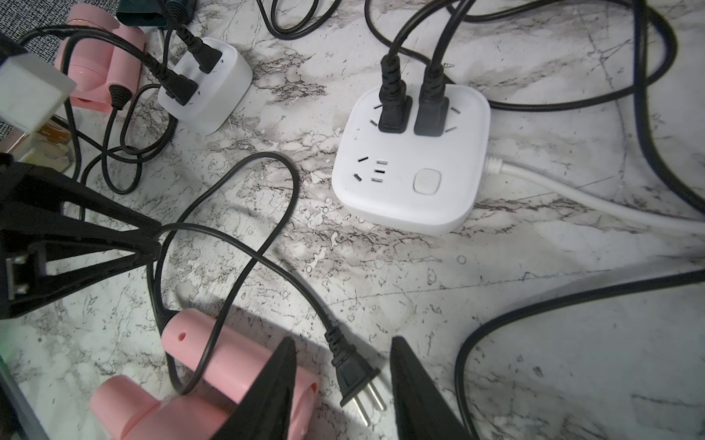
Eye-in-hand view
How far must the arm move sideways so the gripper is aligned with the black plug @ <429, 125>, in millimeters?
55 millimeters right

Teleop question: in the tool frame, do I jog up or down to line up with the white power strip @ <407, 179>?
Up

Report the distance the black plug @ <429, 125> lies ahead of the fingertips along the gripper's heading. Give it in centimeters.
10.5 centimeters

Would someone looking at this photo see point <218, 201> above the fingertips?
Yep

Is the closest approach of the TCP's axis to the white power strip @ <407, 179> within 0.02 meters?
Nope

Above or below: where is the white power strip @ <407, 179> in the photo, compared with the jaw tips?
Above

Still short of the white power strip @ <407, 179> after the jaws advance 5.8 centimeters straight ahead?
Yep

